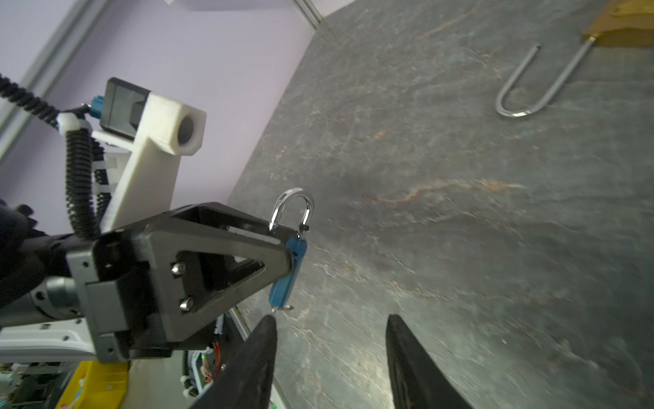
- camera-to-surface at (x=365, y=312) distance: 25.1 cm
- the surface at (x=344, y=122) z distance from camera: 41.3 cm
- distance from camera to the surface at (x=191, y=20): 54.7 cm
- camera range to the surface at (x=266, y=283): 14.4 cm
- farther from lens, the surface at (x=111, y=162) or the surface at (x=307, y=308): the surface at (x=307, y=308)
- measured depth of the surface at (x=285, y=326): 31.8 cm
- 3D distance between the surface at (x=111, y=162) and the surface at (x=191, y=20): 58.1 cm
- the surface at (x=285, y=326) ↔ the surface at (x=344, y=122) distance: 32.0 cm
